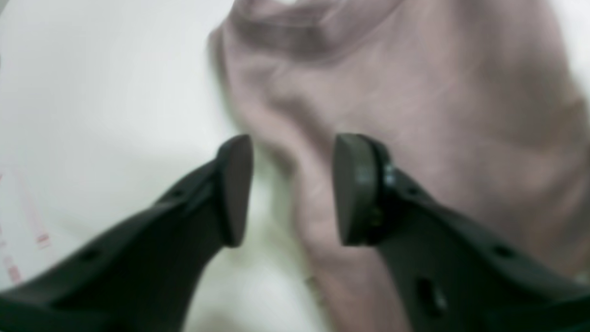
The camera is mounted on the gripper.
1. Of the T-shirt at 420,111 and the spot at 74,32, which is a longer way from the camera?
the spot at 74,32
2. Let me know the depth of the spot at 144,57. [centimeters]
25.0 centimeters
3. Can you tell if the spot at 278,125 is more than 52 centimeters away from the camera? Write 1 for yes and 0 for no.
0
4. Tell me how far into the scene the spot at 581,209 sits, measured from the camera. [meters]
0.161 meters
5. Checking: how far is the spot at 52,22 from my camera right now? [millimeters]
288 millimeters
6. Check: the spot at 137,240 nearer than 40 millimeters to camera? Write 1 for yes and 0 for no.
0
